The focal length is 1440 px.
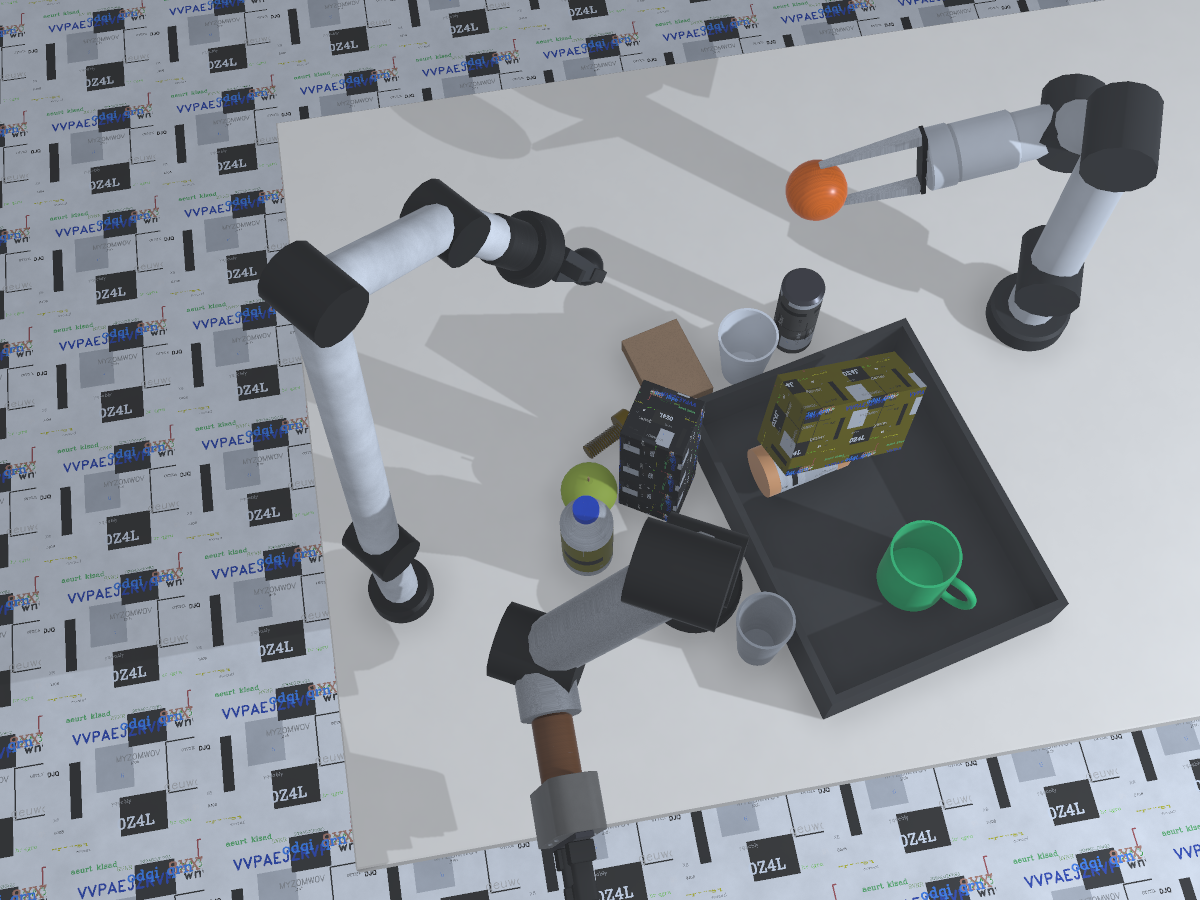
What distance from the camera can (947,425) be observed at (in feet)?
5.775

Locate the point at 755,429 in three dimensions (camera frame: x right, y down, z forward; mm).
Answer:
(195, -26, 1803)

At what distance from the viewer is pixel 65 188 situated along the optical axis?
2.870 metres

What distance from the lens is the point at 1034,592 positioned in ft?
5.566

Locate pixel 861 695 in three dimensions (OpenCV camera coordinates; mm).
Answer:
(294, 276, 1618)

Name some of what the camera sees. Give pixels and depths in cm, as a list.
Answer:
- bolt (607, 435): 177.5 cm
- mug (923, 565): 172.8 cm

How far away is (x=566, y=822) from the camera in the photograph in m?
1.425

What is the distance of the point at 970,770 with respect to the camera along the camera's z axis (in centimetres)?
240.9

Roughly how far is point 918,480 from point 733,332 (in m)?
0.293

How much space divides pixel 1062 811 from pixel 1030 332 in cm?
96.2

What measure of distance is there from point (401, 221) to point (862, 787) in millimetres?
1520

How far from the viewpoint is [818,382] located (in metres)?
1.631

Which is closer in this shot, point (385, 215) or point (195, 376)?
point (385, 215)

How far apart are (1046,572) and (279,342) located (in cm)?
159.5

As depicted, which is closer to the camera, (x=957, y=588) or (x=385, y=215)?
(x=957, y=588)

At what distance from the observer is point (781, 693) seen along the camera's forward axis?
5.495ft

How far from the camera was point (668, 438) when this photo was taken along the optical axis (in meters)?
1.568

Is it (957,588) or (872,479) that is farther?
(872,479)
